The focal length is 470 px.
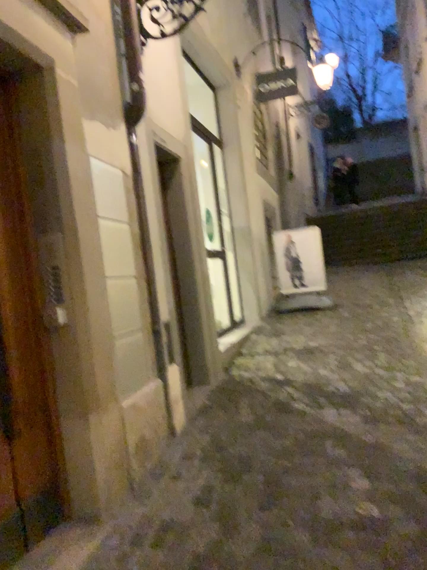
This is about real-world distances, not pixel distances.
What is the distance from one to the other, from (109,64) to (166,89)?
83 cm

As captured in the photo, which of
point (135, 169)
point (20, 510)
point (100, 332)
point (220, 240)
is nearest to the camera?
point (20, 510)

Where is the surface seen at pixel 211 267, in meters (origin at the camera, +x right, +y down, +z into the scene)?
(-0.01, -0.11, 4.54)

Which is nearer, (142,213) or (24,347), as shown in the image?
(24,347)

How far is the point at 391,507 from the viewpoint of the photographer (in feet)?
6.80

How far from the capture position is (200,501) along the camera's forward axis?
2260 millimetres

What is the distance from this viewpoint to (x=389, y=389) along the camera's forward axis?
344 centimetres

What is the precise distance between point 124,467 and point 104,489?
0.60 feet

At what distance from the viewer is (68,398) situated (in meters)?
2.21

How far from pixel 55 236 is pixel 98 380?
0.70m

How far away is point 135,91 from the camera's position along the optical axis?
301cm

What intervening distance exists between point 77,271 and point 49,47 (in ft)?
3.37

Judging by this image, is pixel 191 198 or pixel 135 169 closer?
pixel 135 169

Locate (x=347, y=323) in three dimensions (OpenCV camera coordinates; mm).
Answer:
(1405, 460, 4945)

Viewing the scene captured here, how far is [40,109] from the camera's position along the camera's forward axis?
220cm

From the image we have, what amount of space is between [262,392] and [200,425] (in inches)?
25.7

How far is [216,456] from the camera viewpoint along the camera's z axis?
105 inches

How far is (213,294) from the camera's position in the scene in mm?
4562

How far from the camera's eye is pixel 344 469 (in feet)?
7.91

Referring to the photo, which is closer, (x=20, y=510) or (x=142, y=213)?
(x=20, y=510)

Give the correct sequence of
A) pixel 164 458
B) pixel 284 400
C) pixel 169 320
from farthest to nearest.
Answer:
1. pixel 284 400
2. pixel 169 320
3. pixel 164 458

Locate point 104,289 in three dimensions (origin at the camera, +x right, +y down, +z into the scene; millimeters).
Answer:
(-542, 54, 2375)

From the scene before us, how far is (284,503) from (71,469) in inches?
39.5
